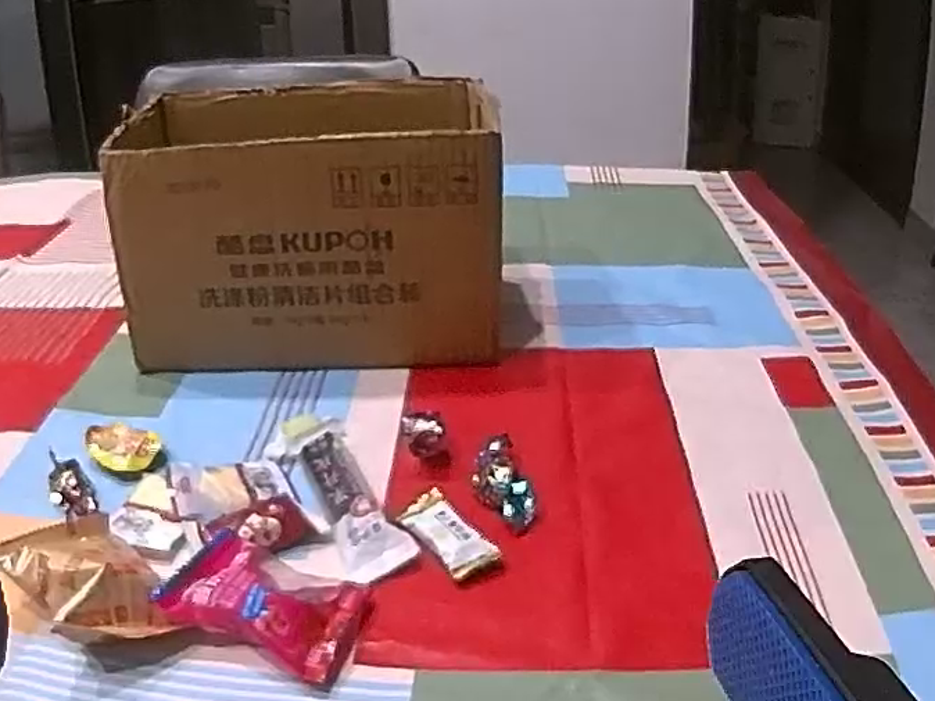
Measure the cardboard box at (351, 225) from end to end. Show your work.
Real span ≈ 22.8 cm
Edge pixels: (113, 237), (500, 218)
Apparent span = √((500 - 113)² + (237 - 218)²) = 387 px
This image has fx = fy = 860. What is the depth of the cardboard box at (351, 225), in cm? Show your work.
Depth = focal length × real span / apparent span = 860 × 22.8 / 387 = 50.7 cm
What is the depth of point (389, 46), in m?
1.620
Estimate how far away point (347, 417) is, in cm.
48.8
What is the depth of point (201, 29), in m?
3.594
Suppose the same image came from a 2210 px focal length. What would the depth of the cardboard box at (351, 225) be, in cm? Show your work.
Depth = focal length × real span / apparent span = 2210 × 22.8 / 387 = 130.2 cm
